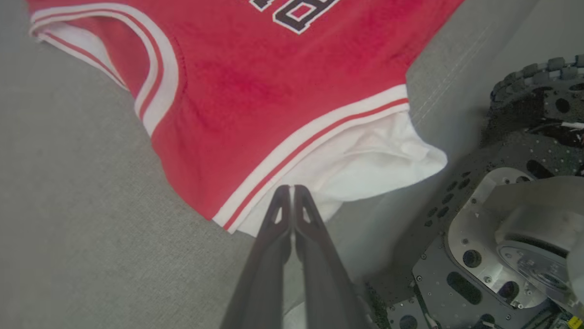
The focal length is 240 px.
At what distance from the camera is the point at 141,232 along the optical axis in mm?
154

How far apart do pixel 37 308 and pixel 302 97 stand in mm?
225

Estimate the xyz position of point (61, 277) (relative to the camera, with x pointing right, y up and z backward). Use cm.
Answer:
(-15.0, -7.4, -14.7)

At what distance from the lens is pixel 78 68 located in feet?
0.57

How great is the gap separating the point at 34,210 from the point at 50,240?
2.4cm

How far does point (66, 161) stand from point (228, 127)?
11.4 centimetres

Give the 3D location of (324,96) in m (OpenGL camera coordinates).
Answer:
(0.022, 0.047, -0.167)

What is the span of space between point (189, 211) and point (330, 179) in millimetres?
97

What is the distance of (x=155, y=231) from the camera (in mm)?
155

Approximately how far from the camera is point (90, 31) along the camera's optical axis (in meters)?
0.17

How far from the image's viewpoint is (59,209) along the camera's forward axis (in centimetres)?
15.4

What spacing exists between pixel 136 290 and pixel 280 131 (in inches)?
5.50

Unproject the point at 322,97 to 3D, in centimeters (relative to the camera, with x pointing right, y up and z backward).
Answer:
(2.1, 4.7, -16.7)

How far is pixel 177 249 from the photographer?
154 mm

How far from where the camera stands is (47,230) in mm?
152

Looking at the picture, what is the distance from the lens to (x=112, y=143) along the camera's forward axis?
162 mm

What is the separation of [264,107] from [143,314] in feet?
0.51

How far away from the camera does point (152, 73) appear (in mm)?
163
